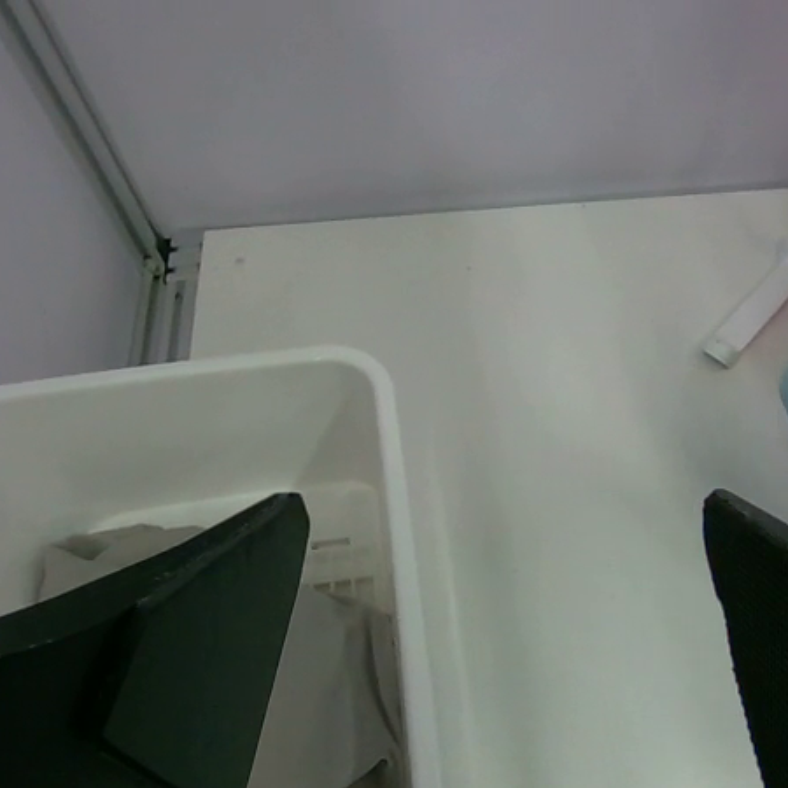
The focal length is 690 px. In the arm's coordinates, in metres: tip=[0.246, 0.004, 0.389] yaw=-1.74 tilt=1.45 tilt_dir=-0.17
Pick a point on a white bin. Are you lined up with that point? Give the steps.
White bin: pixel (163, 445)
Where the gripper would land if lowered vertically: (492, 754)
Error right in the picture ~ -0.229 m
Error up in the picture ~ 0.174 m
Picture right, in the arm's axes = (cos(yaw), sin(yaw)) = (cos(-1.74), sin(-1.74)) = (-0.168, -0.986)
Picture up, in the arm's axes = (-sin(yaw), cos(yaw)) = (0.986, -0.168)
Move = error right * picture right + error up * picture up = -0.229 * (-0.168, -0.986) + 0.174 * (0.986, -0.168) = (0.210, 0.197) m
Goal = tip + move = (0.246, 0.004) + (0.210, 0.197) = (0.456, 0.201) m
Distance to move = sqrt(0.210**2 + 0.197**2) = 0.288 m
Lined up (within 0.02 m)? 0.288 >= 0.02, so no
